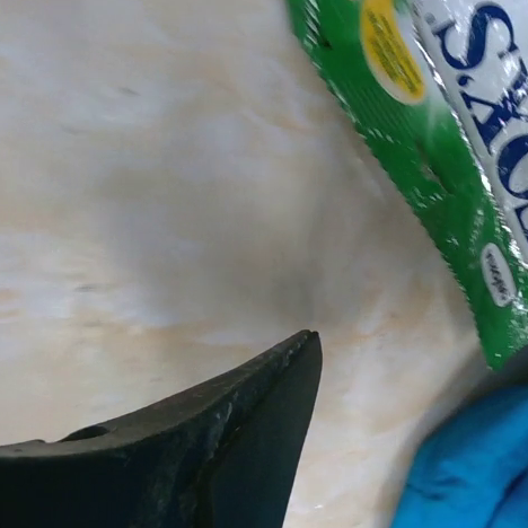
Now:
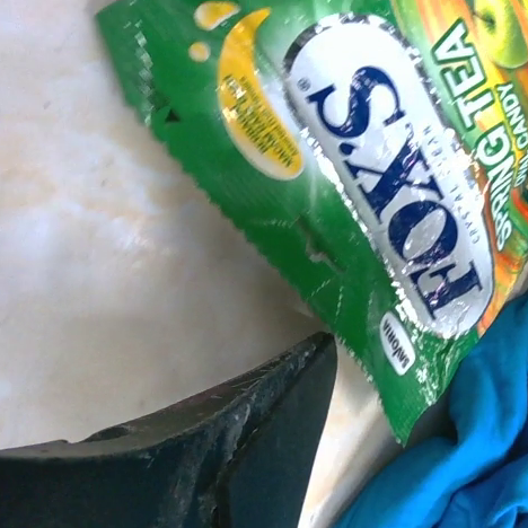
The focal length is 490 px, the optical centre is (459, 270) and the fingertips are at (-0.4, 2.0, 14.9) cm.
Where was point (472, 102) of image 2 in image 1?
out of view
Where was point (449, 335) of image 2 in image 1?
out of view
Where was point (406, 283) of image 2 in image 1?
[510, 216]
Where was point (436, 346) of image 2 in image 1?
out of view
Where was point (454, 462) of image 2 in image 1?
out of view
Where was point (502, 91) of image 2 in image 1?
out of view
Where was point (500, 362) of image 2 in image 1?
out of view
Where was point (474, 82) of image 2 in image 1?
out of view
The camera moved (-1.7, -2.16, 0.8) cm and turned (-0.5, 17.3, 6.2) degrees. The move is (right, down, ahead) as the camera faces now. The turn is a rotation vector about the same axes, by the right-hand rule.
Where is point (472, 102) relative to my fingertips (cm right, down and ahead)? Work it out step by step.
Same point in image 1: out of view, so can't triangulate
Estimated depth ≈ 13.1 cm
Right of the camera = (x - centre x) × depth / focal length = (472 - 459) × 13.1 / 490 = 0.3 cm
Down from the camera = (y - centre y) × depth / focal length = (102 - 270) × 13.1 / 490 = -4.5 cm
Offset = (right, down, depth) - fingertips = (0.3, -4.5, 13.1) - (-0.4, 2.0, 14.9) = (0.7, -6.5, -1.8) cm
Between the fingers? no
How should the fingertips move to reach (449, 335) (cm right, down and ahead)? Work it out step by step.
Same point in image 1: out of view, so can't triangulate
Estimated depth ≈ 16.0 cm
Right of the camera = (x - centre x) × depth / focal length = (449 - 459) × 16.0 / 490 = -0.3 cm
Down from the camera = (y - centre y) × depth / focal length = (335 - 270) × 16.0 / 490 = 2.1 cm
Offset = (right, down, depth) - fingertips = (-0.3, 2.1, 16.0) - (-0.4, 2.0, 14.9) = (0.1, 0.1, 1.1) cm
Between the fingers? maybe
